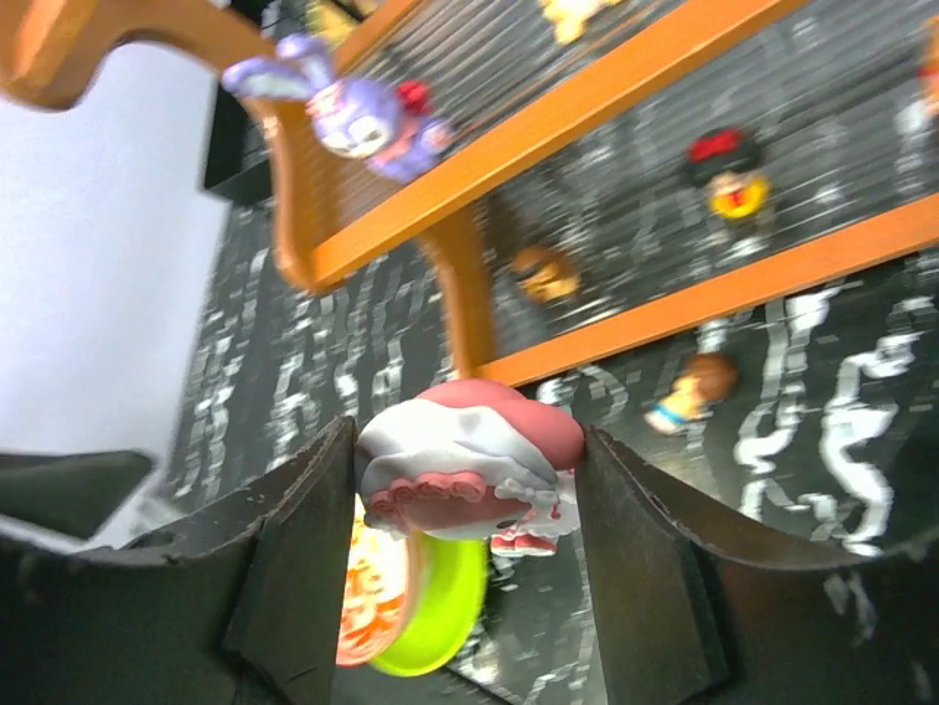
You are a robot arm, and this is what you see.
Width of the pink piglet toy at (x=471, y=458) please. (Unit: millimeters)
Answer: approximately 52 mm
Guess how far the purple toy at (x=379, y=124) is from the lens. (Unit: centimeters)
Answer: approximately 22.8 cm
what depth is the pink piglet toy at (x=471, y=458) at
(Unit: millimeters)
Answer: approximately 120 mm
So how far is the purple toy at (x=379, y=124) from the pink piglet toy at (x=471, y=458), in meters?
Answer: approximately 0.162 m
